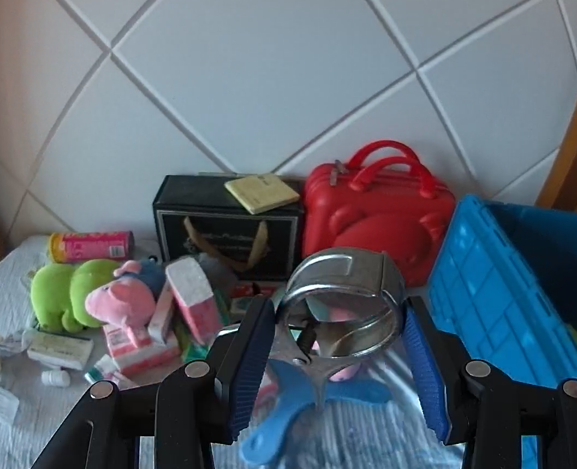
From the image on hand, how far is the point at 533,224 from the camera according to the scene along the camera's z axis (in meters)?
0.477

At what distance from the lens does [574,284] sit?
53.6 cm

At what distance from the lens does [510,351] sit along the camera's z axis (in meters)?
0.308

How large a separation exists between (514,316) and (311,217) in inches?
15.01

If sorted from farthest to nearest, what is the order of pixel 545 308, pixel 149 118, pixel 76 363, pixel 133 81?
pixel 149 118 > pixel 133 81 > pixel 76 363 > pixel 545 308

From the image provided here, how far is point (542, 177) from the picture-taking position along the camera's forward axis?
0.744 meters

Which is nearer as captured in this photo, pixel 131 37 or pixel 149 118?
pixel 131 37

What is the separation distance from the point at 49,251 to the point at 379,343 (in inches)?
30.51

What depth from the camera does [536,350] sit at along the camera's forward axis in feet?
0.865

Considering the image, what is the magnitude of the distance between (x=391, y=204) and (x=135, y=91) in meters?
0.532

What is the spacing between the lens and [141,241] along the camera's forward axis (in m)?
0.754

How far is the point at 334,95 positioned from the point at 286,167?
178 mm

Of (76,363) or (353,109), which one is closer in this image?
(76,363)

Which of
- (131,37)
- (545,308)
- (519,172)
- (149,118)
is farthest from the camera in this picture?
(519,172)

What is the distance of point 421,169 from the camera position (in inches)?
22.20

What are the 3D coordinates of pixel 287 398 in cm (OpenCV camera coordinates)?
(-0.8, 25.9, 49.1)

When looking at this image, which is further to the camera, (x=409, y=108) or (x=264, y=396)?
(x=409, y=108)

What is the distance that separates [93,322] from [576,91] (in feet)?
3.979

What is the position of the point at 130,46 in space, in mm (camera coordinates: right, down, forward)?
(-309, -339, 510)

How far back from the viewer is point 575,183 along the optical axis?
2.043 ft

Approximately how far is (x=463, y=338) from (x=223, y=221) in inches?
17.36

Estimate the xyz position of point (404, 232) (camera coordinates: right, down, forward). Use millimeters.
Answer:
(209, -2, 587)

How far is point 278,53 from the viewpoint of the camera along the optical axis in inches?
21.51
